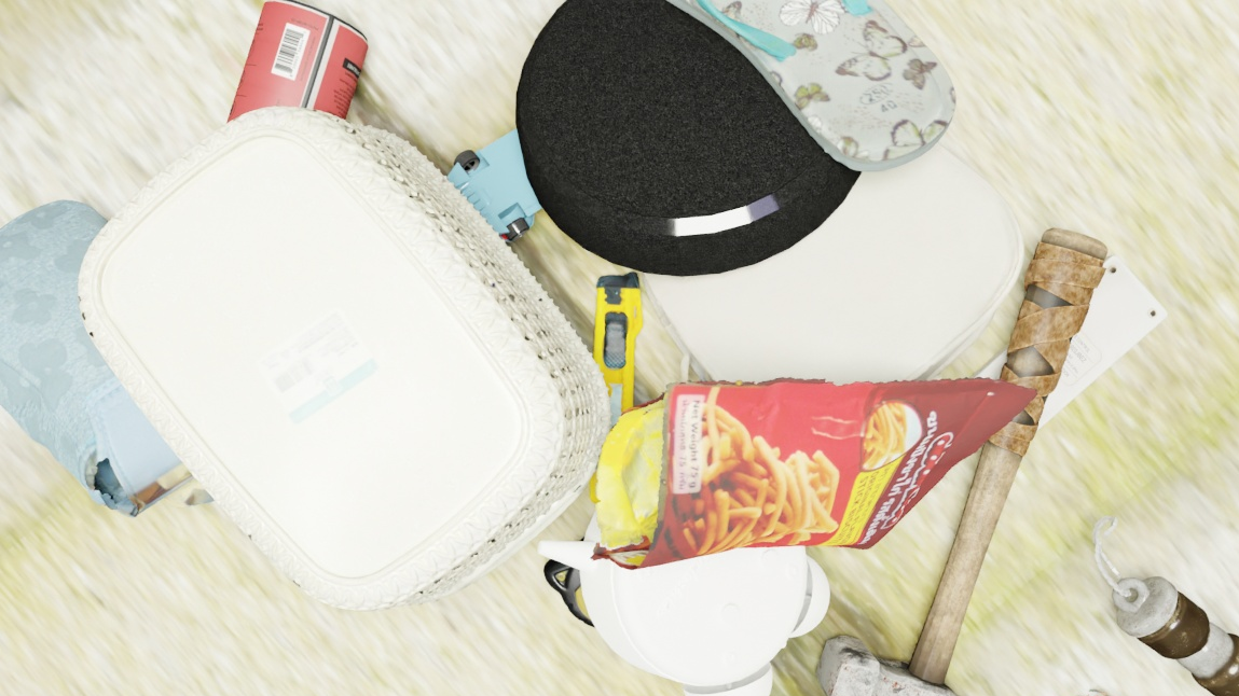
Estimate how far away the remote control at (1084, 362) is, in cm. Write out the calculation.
Opposite edges: (982, 378), (1120, 257)
Real span across the line of sight: about 11.2 cm
Span in pixels = sqrt((1120 - 982)^2 + (378 - 257)^2) = 184 px
Focal length: about 990 px
Distance from the camera = focal length * real span / span in pixels = 990 * 11.2 / 184 = 60.3 cm
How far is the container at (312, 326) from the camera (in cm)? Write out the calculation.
Opposite edges: (184, 155), (510, 557)
Real span across the line of sight: about 24.7 cm
Span in pixels = sqrt((510 - 184)^2 + (557 - 155)^2) = 518 px
Distance from the camera = focal length * real span / span in pixels = 990 * 24.7 / 518 = 47.2 cm
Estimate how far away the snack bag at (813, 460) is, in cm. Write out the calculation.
Opposite edges: (602, 447), (1022, 410)
Real span across the line of sight: about 21.4 cm
Span in pixels = sqrt((1022 - 602)^2 + (447 - 410)^2) = 422 px
Distance from the camera = focal length * real span / span in pixels = 990 * 21.4 / 422 = 50.2 cm
